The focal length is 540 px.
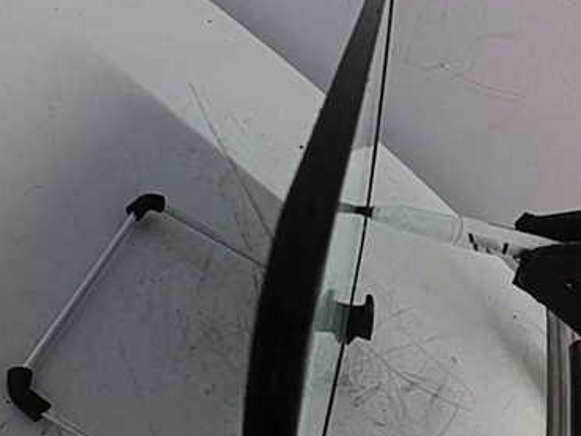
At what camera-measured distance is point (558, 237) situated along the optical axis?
0.172 metres

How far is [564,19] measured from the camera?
1.615ft

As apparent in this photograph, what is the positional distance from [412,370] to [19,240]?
280mm

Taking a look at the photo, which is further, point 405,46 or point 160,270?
point 405,46

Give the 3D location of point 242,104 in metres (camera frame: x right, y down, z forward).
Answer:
(-0.043, -0.104, 0.480)

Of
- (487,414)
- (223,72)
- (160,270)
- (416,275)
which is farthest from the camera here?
(223,72)

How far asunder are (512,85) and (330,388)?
404mm

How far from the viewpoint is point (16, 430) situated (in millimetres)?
195

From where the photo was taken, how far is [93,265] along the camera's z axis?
27.6 cm

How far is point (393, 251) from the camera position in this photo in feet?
1.525

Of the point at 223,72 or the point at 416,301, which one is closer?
the point at 416,301

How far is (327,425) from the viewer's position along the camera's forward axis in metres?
0.298

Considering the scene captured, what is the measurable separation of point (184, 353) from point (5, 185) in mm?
139

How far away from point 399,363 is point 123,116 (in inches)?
10.59

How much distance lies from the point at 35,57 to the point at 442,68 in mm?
419

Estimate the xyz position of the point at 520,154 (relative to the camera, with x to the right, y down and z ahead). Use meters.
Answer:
(0.263, -0.075, 0.573)

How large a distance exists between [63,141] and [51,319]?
0.132m

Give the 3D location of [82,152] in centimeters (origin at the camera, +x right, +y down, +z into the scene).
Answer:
(-13.3, -4.3, 32.5)

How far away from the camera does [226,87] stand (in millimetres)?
484

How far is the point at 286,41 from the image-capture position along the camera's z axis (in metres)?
0.621

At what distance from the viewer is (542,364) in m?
0.505

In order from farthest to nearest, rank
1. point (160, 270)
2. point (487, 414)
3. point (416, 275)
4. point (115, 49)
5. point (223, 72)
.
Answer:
point (223, 72) → point (416, 275) → point (115, 49) → point (487, 414) → point (160, 270)
